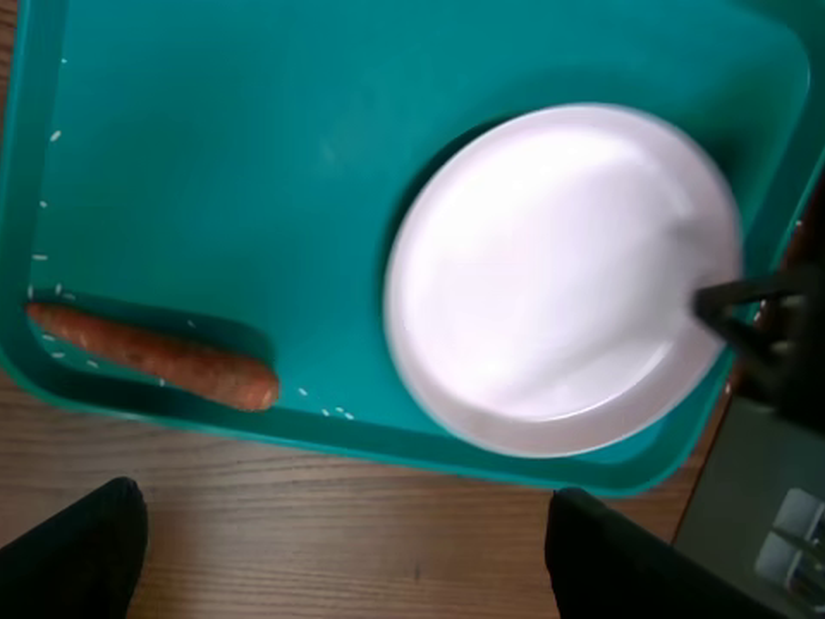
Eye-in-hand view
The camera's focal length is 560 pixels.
Was the camera aimed too far right to have the round plate at (571, 229) centred?

no

With columns numbered from the left edge, is the column shift that would bring the round plate at (571, 229) to the centre positive or negative?

negative

